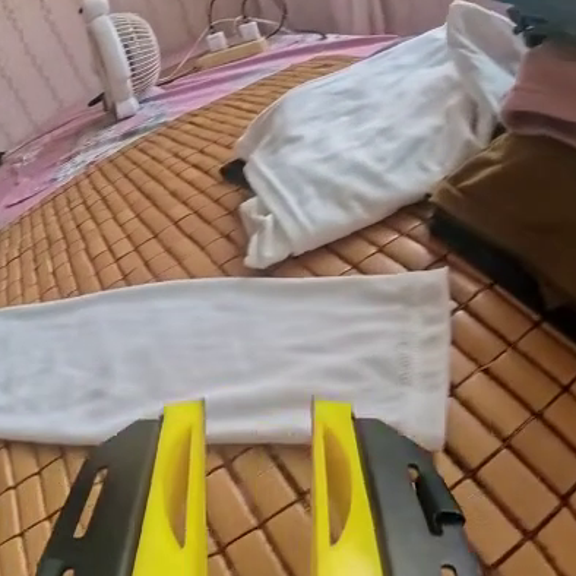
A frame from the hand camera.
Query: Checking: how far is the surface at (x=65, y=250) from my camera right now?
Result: 47.3 cm
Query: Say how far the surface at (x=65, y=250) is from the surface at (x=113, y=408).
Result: 31.6 cm
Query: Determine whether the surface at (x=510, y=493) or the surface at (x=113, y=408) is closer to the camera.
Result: the surface at (x=510, y=493)
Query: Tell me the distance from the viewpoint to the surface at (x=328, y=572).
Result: 5.9 cm
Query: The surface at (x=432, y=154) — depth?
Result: 31.4 cm
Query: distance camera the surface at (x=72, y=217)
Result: 55.3 cm
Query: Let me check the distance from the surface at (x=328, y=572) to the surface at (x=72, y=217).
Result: 60.9 cm
